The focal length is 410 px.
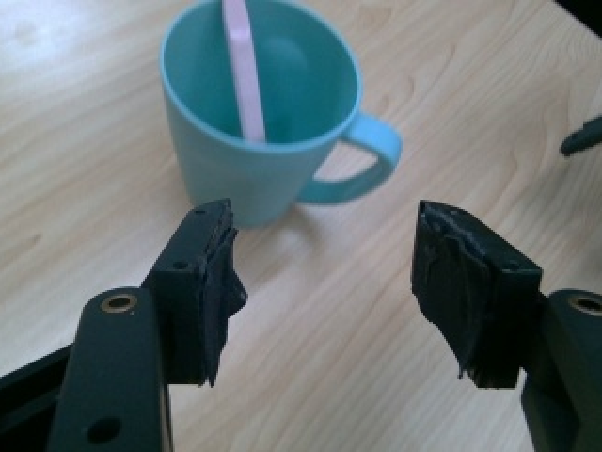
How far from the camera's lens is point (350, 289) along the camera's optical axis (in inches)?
9.92

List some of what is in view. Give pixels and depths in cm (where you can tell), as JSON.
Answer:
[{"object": "teal mug", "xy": [269, 110]}, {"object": "pink stick", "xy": [245, 72], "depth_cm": 18.2}]

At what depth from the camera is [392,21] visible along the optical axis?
1.172 ft

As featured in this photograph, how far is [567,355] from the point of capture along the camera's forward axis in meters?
0.063

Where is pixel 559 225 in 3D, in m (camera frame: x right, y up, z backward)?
(0.194, 0.001, -0.312)

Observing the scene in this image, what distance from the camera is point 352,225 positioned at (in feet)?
0.883

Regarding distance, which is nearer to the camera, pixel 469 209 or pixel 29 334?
pixel 29 334

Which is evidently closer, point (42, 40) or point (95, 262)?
point (95, 262)

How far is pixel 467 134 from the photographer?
32.6cm

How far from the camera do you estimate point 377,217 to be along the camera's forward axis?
0.276 meters

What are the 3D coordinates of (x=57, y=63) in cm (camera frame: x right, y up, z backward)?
(-16.3, 10.9, -26.5)

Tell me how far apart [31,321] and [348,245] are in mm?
183

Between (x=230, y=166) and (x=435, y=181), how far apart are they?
180 mm

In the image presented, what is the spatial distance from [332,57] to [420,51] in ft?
0.621

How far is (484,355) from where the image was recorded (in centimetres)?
7.9

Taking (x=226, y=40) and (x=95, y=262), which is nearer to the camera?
(x=226, y=40)

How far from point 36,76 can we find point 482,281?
29.5 centimetres

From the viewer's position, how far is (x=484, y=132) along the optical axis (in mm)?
331
